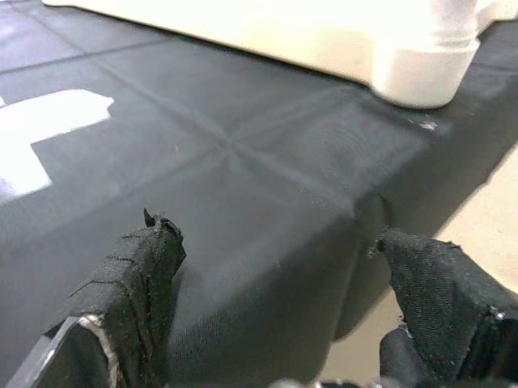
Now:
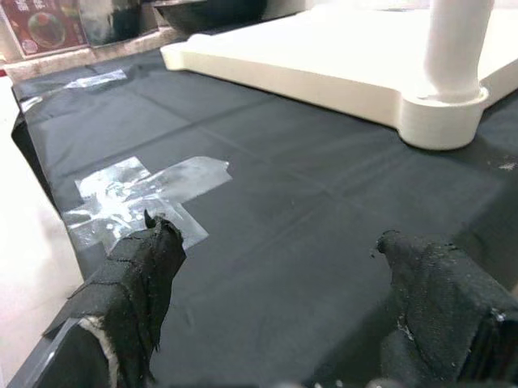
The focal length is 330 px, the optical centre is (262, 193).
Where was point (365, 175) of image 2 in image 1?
[273, 125]
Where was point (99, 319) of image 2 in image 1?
on the gripper
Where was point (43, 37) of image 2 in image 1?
out of view
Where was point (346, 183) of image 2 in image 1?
[248, 132]
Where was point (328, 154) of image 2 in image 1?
[237, 100]
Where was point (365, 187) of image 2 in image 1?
[269, 138]
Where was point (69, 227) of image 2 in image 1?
out of view
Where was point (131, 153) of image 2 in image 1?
out of view
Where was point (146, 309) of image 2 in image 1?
on the gripper
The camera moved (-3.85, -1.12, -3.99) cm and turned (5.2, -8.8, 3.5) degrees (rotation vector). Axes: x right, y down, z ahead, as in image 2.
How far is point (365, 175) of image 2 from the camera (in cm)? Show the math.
Match in image 1: (273, 125)
Lens distortion: small
With the camera's turn undone = (273, 125) rotated by (-5.2, 8.8, -3.5) degrees = (321, 153)
Parallax in x = 321 - 365 = -44 px
Pixels from centre = 321 - 262 = 59 px
Depth = (focal length * move right - pixels from centre * move ahead) / parallax = (330 * (-3.85) - 59 * (-3.99)) / (-44) = (-1270.5 - (-235.41)) / (-44) = -1035.09 / (-44) = 23.5 cm
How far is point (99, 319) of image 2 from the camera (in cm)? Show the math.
Match in image 1: it moves with the camera, so can't triangulate
Estimated depth ≈ 5.9 cm
